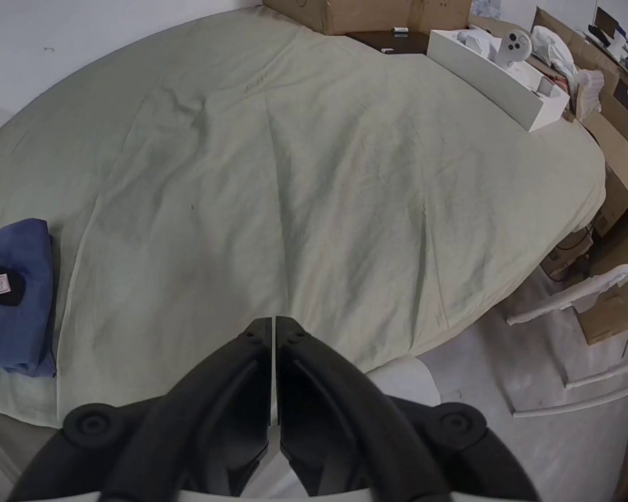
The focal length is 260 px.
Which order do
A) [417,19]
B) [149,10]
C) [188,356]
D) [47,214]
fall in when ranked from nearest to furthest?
[188,356] < [47,214] < [417,19] < [149,10]

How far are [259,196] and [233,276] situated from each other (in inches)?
3.22

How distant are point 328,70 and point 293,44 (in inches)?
6.22

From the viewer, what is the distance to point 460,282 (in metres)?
0.200

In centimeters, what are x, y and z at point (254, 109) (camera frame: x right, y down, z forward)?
(-7.5, -18.8, 29.7)

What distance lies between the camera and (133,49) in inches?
20.46

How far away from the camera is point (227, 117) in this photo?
288mm

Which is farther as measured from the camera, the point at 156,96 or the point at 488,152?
the point at 156,96

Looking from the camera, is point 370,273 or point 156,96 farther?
point 156,96

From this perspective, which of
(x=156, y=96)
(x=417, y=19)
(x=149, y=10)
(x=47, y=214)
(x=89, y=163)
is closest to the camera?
(x=47, y=214)

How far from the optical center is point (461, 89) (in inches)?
13.90

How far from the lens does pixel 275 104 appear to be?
0.303 meters

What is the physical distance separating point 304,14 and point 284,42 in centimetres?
19.9

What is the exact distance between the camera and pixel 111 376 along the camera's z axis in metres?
0.152

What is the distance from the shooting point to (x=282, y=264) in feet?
0.669

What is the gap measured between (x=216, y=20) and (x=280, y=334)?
100.2cm

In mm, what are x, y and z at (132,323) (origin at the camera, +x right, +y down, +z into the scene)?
(-149, 67, 174)

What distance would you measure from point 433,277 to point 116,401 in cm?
27.9

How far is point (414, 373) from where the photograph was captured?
0.176m

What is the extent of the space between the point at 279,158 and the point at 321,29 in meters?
0.483

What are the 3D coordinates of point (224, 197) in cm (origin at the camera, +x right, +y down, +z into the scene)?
(-8.6, -5.1, 23.2)

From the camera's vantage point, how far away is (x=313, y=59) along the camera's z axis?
0.377 meters
